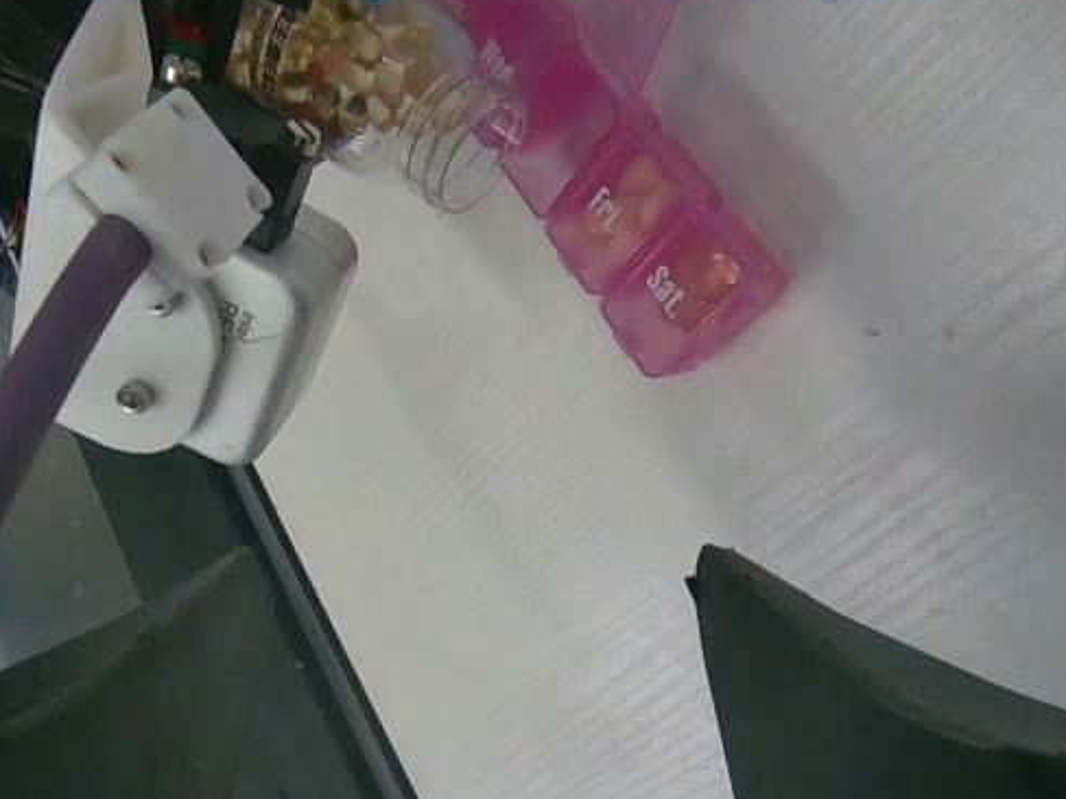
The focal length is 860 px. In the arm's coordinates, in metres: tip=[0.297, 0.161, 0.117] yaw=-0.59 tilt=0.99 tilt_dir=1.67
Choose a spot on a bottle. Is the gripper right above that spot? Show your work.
Bottle: at (372, 66)
Where the gripper would land: (766, 483)
Offset right in the image: about -0.079 m
Offset up in the image: about 0.106 m
Image right, in the arm's axes = (cos(yaw), sin(yaw)) = (cos(-0.59), sin(-0.59)) = (0.831, -0.556)
Image up, in the arm's axes = (-sin(yaw), cos(yaw)) = (0.556, 0.831)
Move = offset right * image right + offset up * image up = -0.079 * (0.831, -0.556) + 0.106 * (0.556, 0.831) = (-0.007, 0.132) m
Target = tip + move = (0.297, 0.161) + (-0.007, 0.132) = (0.290, 0.293) m
Distance to move = sqrt((-0.007)^2 + 0.132^2) = 0.132 m
Lined up (within 0.02 m)? 0.132 >= 0.02, so no
